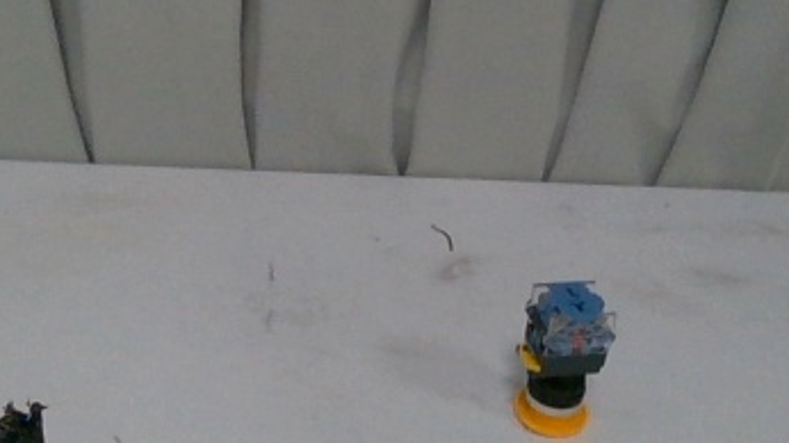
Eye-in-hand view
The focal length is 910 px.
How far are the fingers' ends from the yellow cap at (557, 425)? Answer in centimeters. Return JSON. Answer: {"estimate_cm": 38.6}
